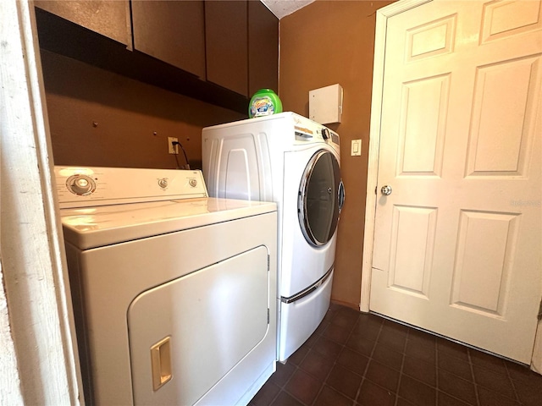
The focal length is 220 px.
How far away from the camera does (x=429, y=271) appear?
1407 millimetres

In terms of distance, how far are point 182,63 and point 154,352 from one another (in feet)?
4.24

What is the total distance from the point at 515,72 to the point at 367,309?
5.42 ft

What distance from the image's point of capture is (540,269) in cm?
111

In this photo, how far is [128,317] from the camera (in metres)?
0.53

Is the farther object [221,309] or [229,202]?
[229,202]

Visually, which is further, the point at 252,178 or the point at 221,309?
the point at 252,178

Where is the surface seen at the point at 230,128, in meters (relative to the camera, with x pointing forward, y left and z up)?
(1.24, 0.23, 0.42)

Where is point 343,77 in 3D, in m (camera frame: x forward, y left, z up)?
(1.64, -0.54, 0.94)

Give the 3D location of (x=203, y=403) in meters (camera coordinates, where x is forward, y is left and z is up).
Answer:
(0.75, 0.23, -0.69)

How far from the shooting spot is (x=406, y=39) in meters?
1.39

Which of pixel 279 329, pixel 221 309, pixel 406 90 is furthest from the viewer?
pixel 406 90

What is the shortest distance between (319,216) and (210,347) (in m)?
0.86

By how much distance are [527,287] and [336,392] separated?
1132mm

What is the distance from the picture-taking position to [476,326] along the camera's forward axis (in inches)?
50.6

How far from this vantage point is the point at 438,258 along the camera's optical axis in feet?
4.51

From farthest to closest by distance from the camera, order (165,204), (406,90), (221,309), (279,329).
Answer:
(406,90) → (279,329) → (165,204) → (221,309)

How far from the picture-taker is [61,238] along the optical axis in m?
0.34

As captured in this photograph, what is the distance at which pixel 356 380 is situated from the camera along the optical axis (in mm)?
1102

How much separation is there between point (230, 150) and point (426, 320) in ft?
5.45

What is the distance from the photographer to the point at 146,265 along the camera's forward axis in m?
0.56

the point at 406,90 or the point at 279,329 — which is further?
the point at 406,90

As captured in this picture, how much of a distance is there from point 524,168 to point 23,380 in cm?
187
